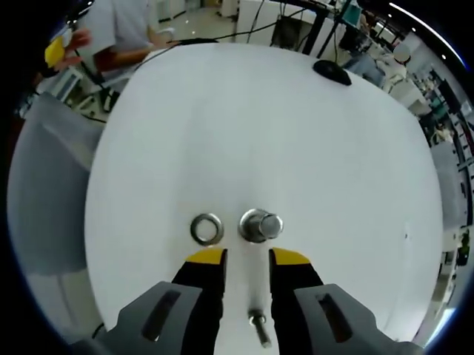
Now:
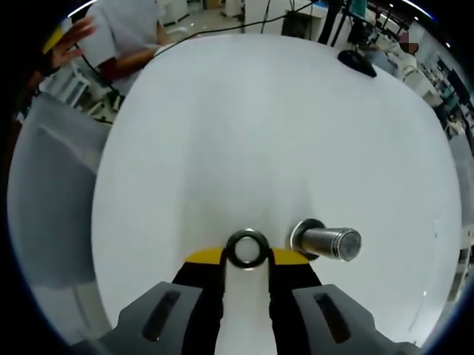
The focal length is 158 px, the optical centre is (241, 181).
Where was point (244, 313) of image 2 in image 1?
hidden
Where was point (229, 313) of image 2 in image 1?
hidden
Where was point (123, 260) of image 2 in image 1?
[112, 241]
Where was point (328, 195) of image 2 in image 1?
[277, 191]
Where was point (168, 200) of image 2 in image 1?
[150, 191]
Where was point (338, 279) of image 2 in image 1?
hidden
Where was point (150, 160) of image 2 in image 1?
[137, 160]
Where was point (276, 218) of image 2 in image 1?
[231, 207]
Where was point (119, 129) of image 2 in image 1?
[112, 131]
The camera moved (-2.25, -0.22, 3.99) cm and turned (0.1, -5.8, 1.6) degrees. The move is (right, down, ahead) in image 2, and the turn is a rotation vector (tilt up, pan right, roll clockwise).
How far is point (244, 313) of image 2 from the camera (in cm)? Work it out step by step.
In image 1: hidden, so can't triangulate
Depth ~ 10.2 cm
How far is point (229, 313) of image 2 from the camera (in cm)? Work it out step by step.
In image 1: hidden, so can't triangulate
Depth ~ 10.3 cm
